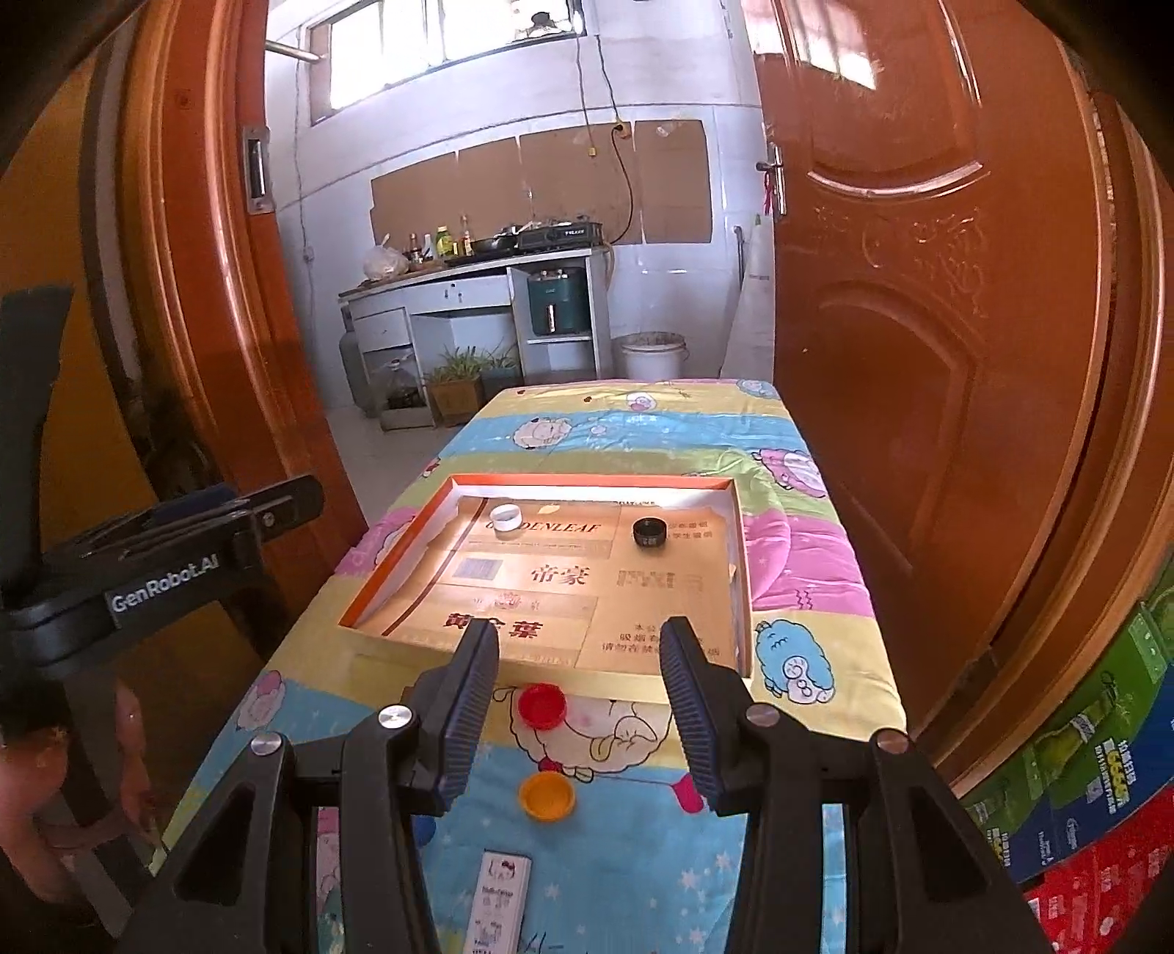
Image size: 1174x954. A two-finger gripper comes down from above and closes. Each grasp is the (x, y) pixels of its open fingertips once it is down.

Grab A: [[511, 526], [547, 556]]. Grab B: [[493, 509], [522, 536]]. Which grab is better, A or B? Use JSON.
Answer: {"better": "B", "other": "finger_hits_object"}

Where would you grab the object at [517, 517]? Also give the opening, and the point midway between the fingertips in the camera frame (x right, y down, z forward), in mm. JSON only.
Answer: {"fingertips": [[484, 528], [533, 515]], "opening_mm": 52, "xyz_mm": [-75, 10, 447]}

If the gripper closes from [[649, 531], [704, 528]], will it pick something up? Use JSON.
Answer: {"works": false, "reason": "finger_hits_object"}

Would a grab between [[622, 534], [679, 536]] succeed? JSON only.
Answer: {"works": true}

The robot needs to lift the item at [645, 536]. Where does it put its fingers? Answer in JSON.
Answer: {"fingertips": [[621, 537], [678, 536]]}

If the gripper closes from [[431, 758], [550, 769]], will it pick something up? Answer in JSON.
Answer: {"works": false, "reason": "slips"}

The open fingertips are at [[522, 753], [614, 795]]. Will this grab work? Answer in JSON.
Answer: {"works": false, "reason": "slips"}

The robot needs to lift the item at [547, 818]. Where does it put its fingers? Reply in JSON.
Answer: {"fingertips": [[508, 818], [589, 779]]}

